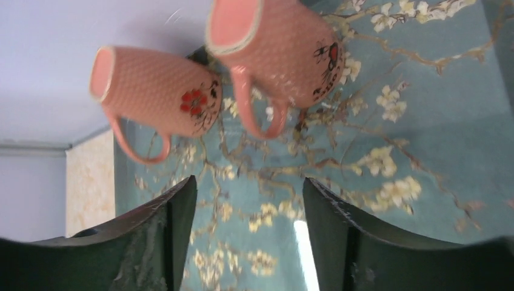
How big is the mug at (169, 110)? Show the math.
True span ≈ 11.1 cm
Edges: (92, 95), (214, 120)
Span in the image = √((214 - 92)² + (120 - 95)²) = 125 px
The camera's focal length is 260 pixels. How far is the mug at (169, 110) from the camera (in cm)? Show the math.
Distance from the camera = focal length × true span / span in the image = 260 × 11.1 / 125 = 23.1 cm
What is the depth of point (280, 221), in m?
0.221
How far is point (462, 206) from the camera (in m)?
0.148
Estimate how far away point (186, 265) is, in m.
0.296
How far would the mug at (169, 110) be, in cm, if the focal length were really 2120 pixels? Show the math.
Distance from the camera = focal length × true span / span in the image = 2120 × 11.1 / 125 = 188.3 cm
